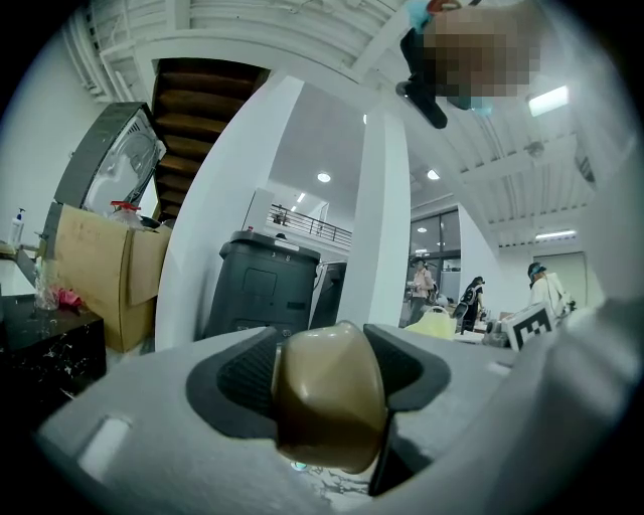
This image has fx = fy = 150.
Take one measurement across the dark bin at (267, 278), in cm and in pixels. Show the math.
True size ≈ 51.6 cm
Edge pixels: (217, 282), (311, 298)
Apparent size = √((311 − 217)² + (298 − 282)²) = 95 px
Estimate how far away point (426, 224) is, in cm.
595.8
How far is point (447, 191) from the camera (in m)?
4.246
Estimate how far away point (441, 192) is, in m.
4.444
